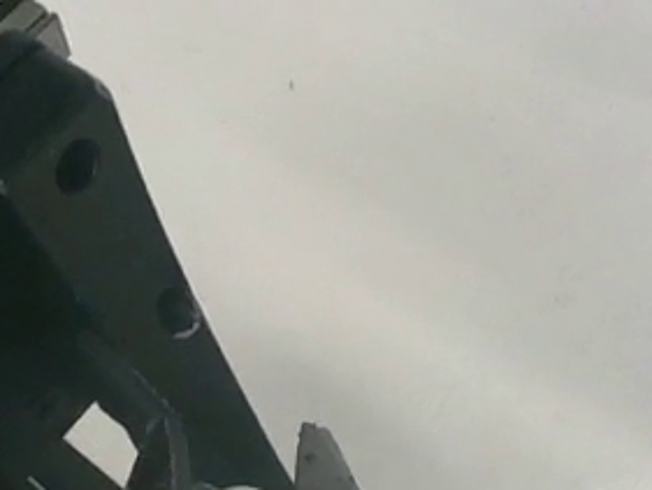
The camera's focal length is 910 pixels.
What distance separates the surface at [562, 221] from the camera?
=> 51.0 cm
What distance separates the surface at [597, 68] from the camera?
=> 53.7 cm
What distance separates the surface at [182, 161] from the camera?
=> 61.2 cm
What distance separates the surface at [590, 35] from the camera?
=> 54.6 cm
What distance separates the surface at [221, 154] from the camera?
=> 60.3 cm
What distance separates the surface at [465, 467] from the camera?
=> 47.6 cm
